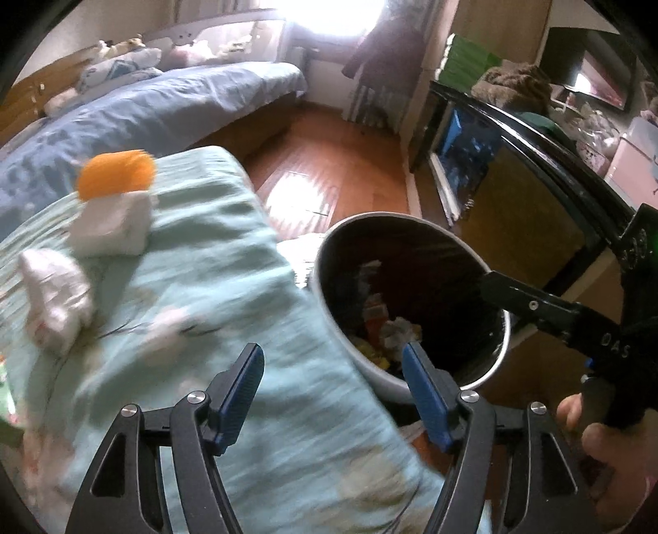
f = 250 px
The distance from the camera to point (364, 414) is 125 mm.
The distance from the camera to point (307, 363) is 137 mm.
The distance from the camera to point (479, 262) is 255 mm.
The distance from the camera to point (420, 459) is 119 mm.
The distance from the camera to point (513, 134) is 349 mm.
